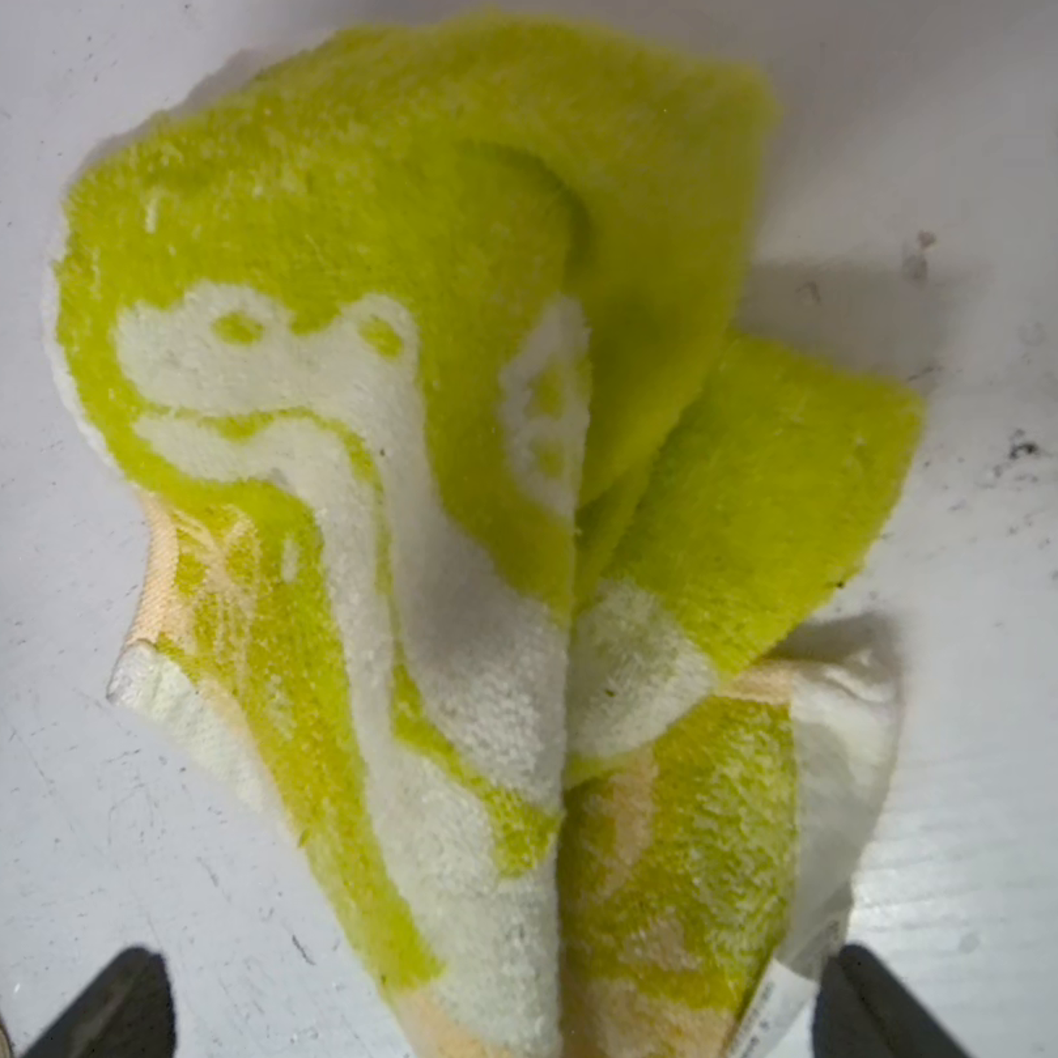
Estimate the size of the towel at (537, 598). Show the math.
Physical size ≈ 15.7 cm
Edge pixels: (283, 62), (738, 1019)
Size in pixels = √((738 − 283)² + (1019 − 62)²) = 1060 px
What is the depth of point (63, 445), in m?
0.23
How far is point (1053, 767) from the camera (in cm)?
15.1
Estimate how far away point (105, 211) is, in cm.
11.9
